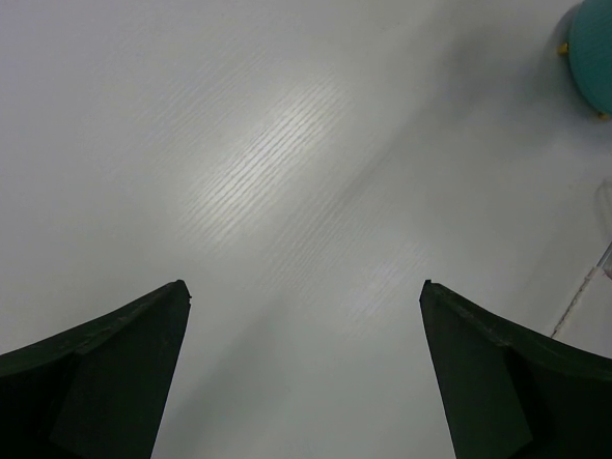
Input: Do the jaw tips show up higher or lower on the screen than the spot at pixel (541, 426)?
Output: higher
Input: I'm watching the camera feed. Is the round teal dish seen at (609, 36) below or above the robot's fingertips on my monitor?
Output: above
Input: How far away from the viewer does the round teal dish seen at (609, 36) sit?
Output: 14.9 in
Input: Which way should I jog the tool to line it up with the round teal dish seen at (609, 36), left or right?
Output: right
